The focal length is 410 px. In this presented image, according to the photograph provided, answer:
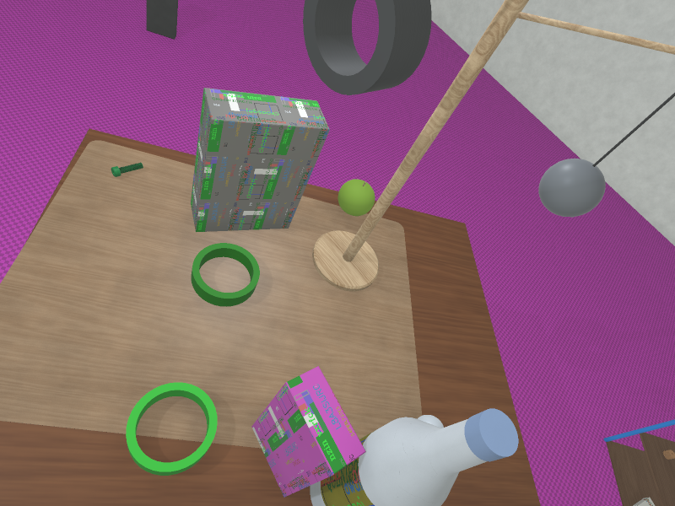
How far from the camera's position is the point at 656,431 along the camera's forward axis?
5.589ft

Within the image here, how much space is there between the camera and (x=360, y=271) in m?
0.686

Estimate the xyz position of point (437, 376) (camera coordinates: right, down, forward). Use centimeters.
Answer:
(15.6, 19.3, 63.8)

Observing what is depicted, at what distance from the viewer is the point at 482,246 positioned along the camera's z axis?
1.998m

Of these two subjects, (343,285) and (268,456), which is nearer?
(268,456)

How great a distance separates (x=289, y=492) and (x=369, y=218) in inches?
14.43

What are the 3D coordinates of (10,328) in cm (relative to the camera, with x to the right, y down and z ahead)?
(-37.8, 8.7, 47.1)

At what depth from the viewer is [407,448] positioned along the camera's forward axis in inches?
12.88

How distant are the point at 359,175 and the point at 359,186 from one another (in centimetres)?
127.1

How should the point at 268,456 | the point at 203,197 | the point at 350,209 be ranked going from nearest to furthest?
the point at 268,456
the point at 203,197
the point at 350,209

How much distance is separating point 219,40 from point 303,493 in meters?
2.344

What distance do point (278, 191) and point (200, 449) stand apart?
0.355 metres

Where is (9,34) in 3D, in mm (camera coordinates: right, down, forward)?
(-1370, -915, 1704)

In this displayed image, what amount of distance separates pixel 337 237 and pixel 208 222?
216 millimetres

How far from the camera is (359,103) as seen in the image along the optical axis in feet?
7.733

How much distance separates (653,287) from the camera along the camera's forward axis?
7.659 ft

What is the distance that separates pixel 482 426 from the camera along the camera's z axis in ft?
0.878

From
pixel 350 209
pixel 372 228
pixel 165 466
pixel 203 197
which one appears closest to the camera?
pixel 165 466

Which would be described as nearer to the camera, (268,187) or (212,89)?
(212,89)

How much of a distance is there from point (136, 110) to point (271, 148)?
1466mm

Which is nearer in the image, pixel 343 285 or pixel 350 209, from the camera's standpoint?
pixel 343 285

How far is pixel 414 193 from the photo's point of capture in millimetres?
2052

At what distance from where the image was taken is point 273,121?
50.8 centimetres
